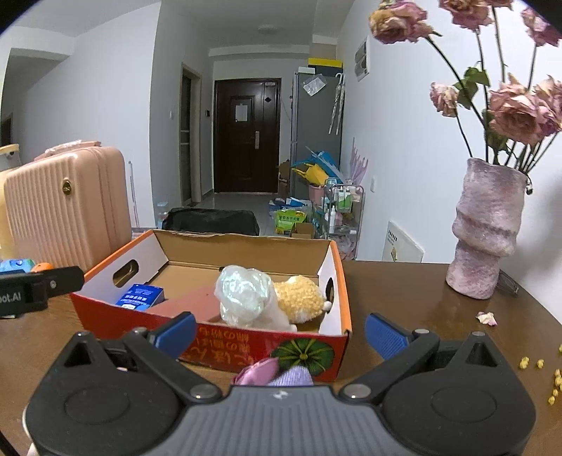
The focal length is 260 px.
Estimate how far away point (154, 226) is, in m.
2.600
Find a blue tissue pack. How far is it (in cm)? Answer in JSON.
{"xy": [141, 296], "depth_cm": 31.5}
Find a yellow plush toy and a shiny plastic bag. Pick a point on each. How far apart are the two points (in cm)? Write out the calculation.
Yellow plush toy: at (299, 298), depth ≈ 29.6 cm
Shiny plastic bag: at (242, 295), depth ≈ 22.3 cm
Difference across the image ≈ 5.6 cm
Depth difference = 29.6 − 22.3 = 7.3 cm
Distance = √(difference across the image² + depth difference²) = √(5.6² + 7.3²) = 9.2 cm
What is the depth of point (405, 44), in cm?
90.1
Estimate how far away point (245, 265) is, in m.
0.447
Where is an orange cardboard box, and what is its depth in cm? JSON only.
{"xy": [337, 281], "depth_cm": 30.4}
